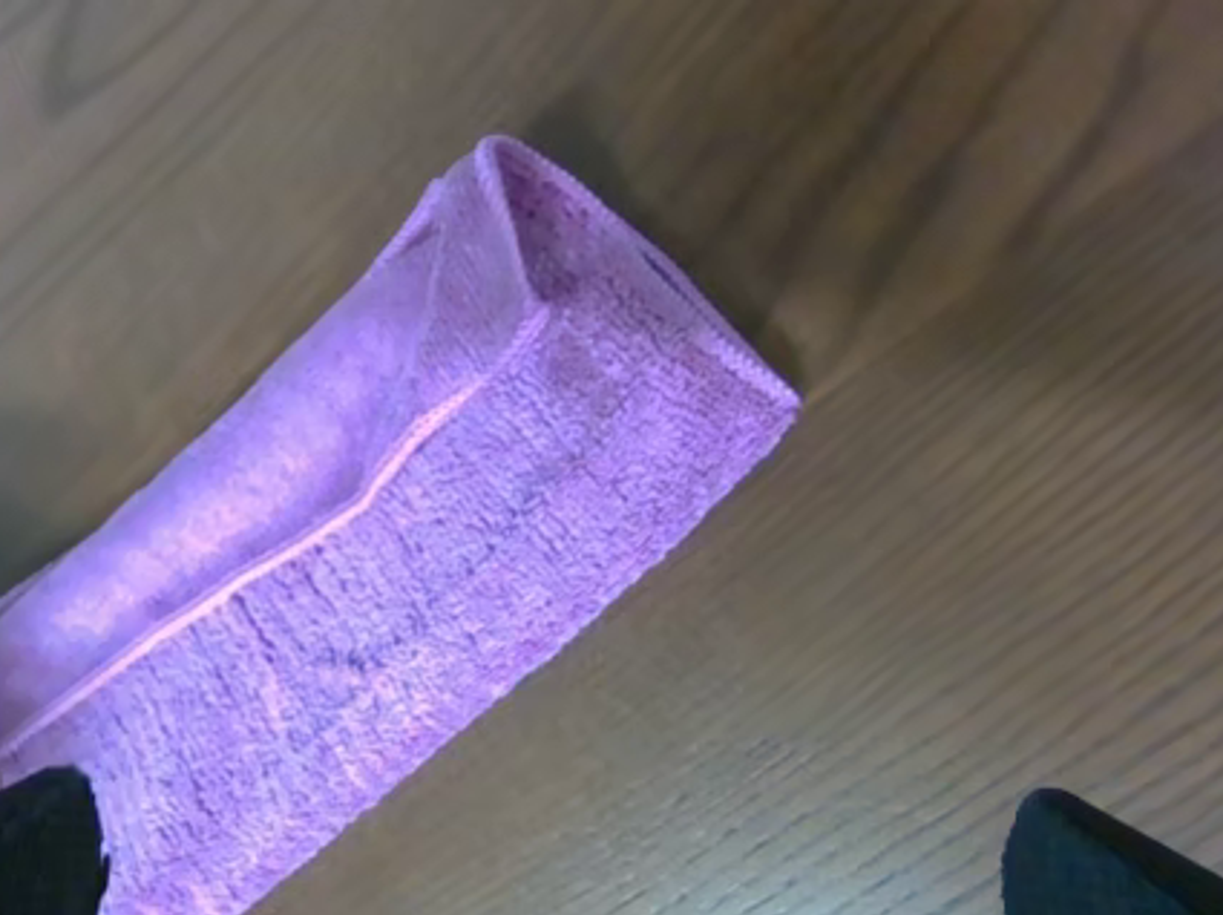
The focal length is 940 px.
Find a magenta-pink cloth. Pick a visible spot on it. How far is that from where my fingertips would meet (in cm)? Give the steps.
Where the fingertips would meet: pixel (544, 856), depth ≈ 9.5 cm
Magenta-pink cloth: pixel (519, 407), depth ≈ 23.4 cm
Forward = object depth - fingertip depth = 23.4 - 9.5 = 13.9 cm
Right of the fingertips ≈ -0.7 cm
Down from the fingertips ≈ -6.2 cm
Distance = √(forward² + right² + down²) = √(13.9² + (-0.7)² + (-6.2)²) = 15.2 cm
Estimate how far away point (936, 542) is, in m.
0.212
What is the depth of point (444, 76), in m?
0.271
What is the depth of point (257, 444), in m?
0.267
